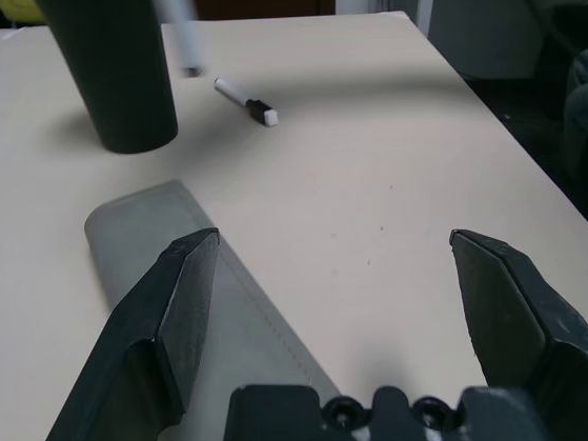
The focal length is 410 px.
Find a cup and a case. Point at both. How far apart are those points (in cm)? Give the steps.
Cup: at (110, 60), depth ≈ 26.4 cm
Case: at (147, 238), depth ≈ 19.8 cm
Difference across the image ≈ 12.3 cm
Depth difference = 26.4 - 19.8 = 6.6 cm
Straight-line distance = √(difference across the image² + depth difference²) = √(12.3² + 6.6²) = 14.0 cm
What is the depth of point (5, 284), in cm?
20.9
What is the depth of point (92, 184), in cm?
28.1
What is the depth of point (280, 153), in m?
0.306
